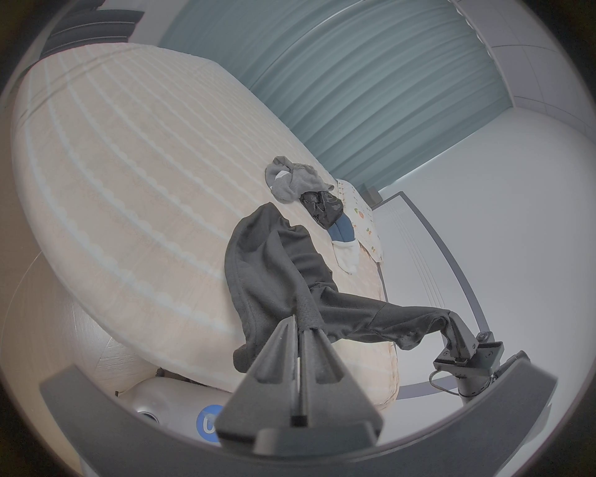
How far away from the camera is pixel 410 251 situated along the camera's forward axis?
2.888 feet

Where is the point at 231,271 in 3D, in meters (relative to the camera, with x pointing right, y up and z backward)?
(-0.107, -0.055, -0.248)

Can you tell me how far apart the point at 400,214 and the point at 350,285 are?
35.63 inches

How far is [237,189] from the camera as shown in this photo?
37.8 cm

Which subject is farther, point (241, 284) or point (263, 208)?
point (263, 208)

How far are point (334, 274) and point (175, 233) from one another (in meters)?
0.47

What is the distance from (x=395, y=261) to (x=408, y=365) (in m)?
0.61

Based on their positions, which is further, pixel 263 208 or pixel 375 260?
pixel 375 260

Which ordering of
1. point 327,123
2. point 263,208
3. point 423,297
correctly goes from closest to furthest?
point 263,208 < point 423,297 < point 327,123

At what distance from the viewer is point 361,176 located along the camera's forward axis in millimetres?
1646

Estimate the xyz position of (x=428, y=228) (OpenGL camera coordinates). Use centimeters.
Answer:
(86.6, 6.5, -87.8)

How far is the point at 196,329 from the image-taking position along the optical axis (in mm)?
184

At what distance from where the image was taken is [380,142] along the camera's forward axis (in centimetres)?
134.7

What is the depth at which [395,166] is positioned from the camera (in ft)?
4.85

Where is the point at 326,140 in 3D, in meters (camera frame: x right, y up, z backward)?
(0.288, 0.968, -1.443)

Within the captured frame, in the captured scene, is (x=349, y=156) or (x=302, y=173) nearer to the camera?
(x=302, y=173)

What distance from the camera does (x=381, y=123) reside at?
4.019 ft

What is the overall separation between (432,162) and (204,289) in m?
2.02

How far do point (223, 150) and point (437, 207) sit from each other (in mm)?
1336

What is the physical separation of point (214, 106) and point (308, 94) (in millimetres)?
1157

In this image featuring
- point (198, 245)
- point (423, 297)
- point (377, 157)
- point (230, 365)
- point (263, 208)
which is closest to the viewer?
point (230, 365)

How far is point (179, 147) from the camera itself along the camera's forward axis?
0.29 meters

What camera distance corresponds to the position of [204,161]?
33.4 centimetres
